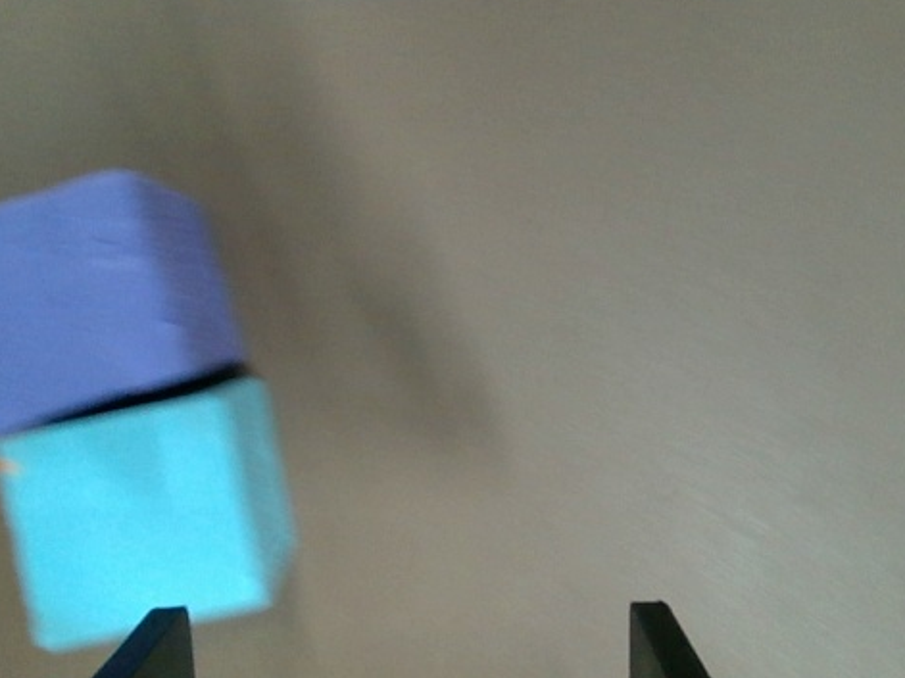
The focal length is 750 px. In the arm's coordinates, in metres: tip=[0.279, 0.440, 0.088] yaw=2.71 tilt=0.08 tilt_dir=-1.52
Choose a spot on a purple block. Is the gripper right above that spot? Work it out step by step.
Purple block: pixel (75, 292)
Where the gripper would land: (438, 502)
Error right in the picture ≈ -0.090 m
Error up in the picture ≈ 0.073 m
Picture right, in the arm's axes = (cos(yaw), sin(yaw)) = (cos(2.71), sin(2.71)) = (-0.908, 0.418)
Picture up, in the arm's axes = (-sin(yaw), cos(yaw)) = (-0.418, -0.908)
Move = error right × picture right + error up × picture up = -0.090 × (-0.908, 0.418) + 0.073 × (-0.418, -0.908) = (0.051, -0.104) m
Target = tip + move = (0.279, 0.440) + (0.051, -0.104) = (0.330, 0.336) m
Distance to move = √(0.051² + (-0.104)²) = 0.116 m
Lined up (within 0.02 m)? 0.116 ≥ 0.02, so no
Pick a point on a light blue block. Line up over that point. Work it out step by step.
Light blue block: pixel (141, 523)
Where the gripper would land: (438, 502)
Error right in the picture ≈ -0.076 m
Error up in the picture ≈ 0.010 m (measured parallel to the ground, though from here the point appears below the landing spot)
Picture right, in the arm's axes = (cos(yaw), sin(yaw)) = (cos(2.71), sin(2.71)) = (-0.908, 0.418)
Picture up, in the arm's axes = (-sin(yaw), cos(yaw)) = (-0.418, -0.908)
Move = error right × picture right + error up × picture up = -0.076 × (-0.908, 0.418) + 0.010 × (-0.418, -0.908) = (0.065, -0.041) m
Target = tip + move = (0.279, 0.440) + (0.065, -0.041) = (0.344, 0.399) m
Distance to move = √(0.065² + (-0.041)²) = 0.077 m
Lined up before moving (within 0.02 m)? 0.077 ≥ 0.02, so no
